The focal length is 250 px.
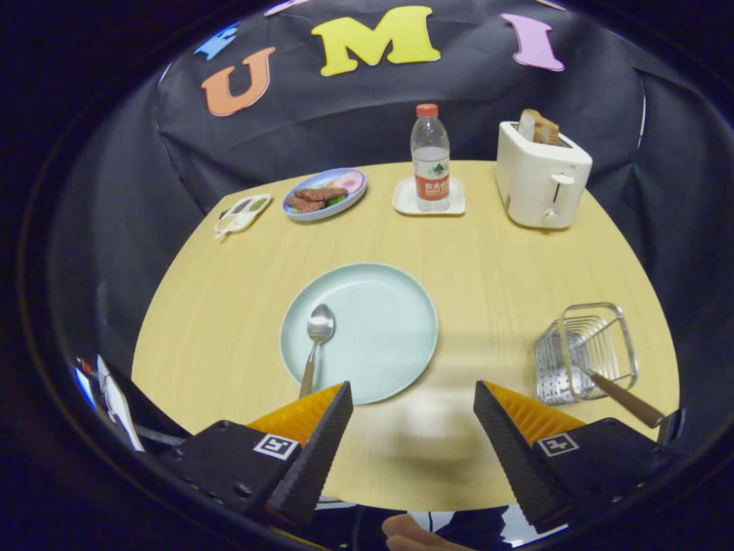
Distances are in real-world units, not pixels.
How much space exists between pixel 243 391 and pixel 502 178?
0.609 meters

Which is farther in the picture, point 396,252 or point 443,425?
point 396,252

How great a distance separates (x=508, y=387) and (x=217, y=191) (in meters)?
1.157

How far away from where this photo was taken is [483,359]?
9.41 inches

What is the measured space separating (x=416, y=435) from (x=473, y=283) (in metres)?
0.235

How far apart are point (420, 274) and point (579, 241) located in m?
0.298

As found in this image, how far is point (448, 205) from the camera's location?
1.398 ft

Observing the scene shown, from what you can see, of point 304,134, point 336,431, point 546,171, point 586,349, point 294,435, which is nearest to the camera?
point 294,435

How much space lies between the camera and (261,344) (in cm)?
33.3

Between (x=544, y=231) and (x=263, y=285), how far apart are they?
0.514 m

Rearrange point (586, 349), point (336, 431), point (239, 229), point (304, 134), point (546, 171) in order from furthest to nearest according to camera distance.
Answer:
point (304, 134) → point (239, 229) → point (546, 171) → point (586, 349) → point (336, 431)

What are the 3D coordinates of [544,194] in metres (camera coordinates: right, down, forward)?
(0.260, -0.146, 0.282)

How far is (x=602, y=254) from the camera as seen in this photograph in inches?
10.71

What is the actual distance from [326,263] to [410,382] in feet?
0.863

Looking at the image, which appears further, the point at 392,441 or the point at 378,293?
the point at 378,293

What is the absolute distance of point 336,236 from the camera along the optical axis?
0.464m

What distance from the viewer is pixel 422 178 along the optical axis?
0.377 metres

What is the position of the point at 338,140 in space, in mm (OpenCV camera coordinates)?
(-115, -490, 673)

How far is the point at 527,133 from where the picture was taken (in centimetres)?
28.8

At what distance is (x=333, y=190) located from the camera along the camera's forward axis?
0.538 metres

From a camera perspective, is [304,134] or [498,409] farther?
[304,134]

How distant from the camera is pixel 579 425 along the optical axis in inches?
2.13

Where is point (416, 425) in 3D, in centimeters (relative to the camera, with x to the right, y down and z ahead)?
(4.3, 18.1, 20.9)
